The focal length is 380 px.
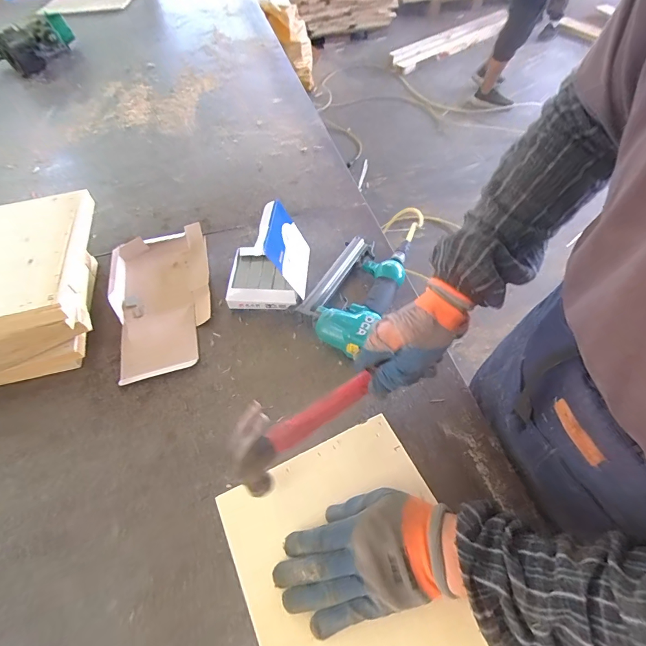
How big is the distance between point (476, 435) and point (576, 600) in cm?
25.6

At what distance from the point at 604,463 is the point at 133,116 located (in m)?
1.244

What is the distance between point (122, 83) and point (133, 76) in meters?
0.038

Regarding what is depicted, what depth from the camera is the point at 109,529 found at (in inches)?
18.23

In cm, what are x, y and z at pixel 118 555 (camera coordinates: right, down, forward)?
(-23.9, 27.1, 44.6)

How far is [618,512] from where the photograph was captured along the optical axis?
34.1 centimetres

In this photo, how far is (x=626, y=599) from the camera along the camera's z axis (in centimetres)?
24.5

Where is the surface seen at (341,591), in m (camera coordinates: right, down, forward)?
(0.018, 0.262, 0.373)

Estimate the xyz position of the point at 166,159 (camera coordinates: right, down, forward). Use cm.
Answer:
(-36.9, -38.5, 90.1)

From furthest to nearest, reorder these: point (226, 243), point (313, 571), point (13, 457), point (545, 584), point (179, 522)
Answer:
point (226, 243), point (13, 457), point (179, 522), point (313, 571), point (545, 584)

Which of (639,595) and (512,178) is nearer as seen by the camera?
(639,595)

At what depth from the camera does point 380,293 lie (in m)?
0.615

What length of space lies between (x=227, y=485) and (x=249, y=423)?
167 mm

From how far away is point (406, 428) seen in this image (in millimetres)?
525

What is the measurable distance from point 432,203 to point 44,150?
1.631 metres

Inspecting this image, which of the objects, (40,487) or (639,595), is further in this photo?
(40,487)

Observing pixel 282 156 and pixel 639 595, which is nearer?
pixel 639 595

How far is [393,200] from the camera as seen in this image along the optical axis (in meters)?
2.017

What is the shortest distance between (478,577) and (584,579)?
8.0 centimetres

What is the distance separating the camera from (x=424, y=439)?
1.702 feet

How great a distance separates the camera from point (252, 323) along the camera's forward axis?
63.1cm

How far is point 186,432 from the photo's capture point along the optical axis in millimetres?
531

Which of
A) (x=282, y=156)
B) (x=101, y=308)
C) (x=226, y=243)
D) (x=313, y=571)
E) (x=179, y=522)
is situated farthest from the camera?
(x=282, y=156)
